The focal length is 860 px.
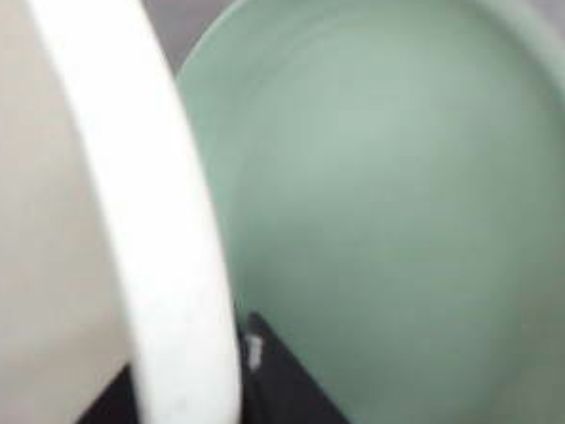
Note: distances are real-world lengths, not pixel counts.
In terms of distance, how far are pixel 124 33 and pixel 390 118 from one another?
0.802ft

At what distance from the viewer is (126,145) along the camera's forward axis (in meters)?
0.08

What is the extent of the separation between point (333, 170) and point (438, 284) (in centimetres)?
5.9

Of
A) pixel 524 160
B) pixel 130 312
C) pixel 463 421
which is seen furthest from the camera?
pixel 463 421

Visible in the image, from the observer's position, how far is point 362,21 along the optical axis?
12.49 inches

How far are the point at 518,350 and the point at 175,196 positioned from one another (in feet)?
0.76

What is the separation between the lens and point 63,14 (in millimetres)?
78

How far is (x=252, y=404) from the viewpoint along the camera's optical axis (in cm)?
10.2

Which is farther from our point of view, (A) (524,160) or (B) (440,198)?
(B) (440,198)

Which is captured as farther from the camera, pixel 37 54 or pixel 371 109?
pixel 371 109

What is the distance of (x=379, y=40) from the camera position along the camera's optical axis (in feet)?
1.04

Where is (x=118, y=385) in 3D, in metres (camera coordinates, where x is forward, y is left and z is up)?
(0.104, 0.019, -0.021)

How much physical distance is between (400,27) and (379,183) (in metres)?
0.06

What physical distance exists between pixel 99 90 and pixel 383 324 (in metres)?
0.26

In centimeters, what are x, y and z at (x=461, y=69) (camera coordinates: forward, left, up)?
(29.4, -6.0, 4.8)

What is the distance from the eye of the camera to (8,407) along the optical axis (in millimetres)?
182

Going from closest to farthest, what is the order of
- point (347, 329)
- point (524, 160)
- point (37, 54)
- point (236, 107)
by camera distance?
1. point (37, 54)
2. point (524, 160)
3. point (347, 329)
4. point (236, 107)

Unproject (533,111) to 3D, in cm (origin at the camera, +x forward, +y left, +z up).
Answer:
(27.4, -7.7, 3.2)

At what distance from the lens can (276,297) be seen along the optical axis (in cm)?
34.9

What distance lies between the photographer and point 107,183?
7.6 cm

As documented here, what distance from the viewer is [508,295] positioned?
29.5cm

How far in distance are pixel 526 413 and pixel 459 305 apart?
0.04 meters

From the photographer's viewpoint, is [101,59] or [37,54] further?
[37,54]
